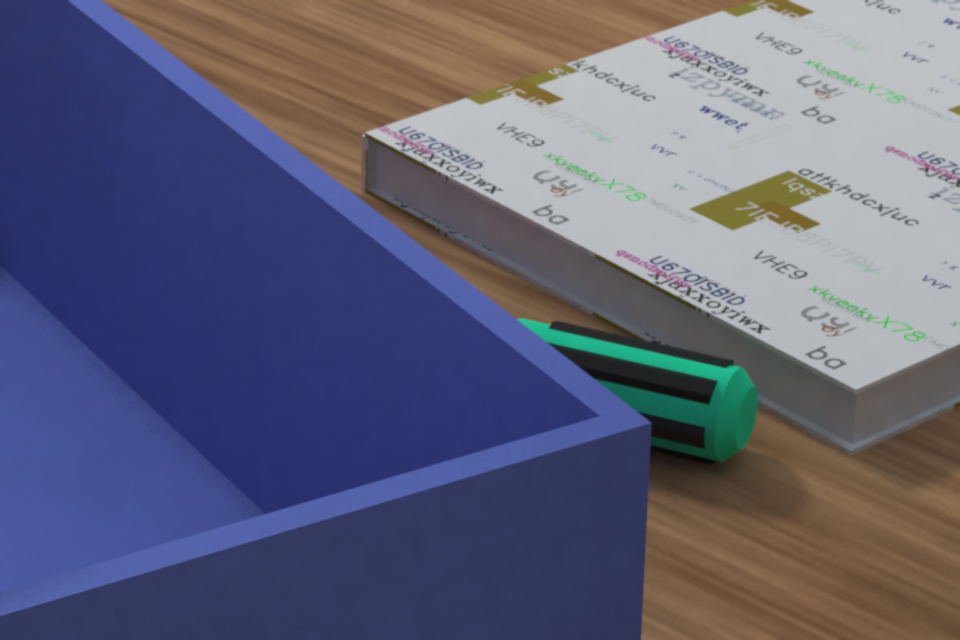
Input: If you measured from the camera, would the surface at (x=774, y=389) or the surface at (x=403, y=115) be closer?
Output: the surface at (x=774, y=389)
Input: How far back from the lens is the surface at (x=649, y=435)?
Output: 523 mm
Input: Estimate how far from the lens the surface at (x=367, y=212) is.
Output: 582 mm
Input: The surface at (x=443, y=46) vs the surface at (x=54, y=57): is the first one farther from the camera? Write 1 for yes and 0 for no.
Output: 1
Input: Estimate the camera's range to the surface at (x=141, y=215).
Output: 652 mm
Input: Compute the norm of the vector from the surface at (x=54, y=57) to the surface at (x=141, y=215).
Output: 40 mm
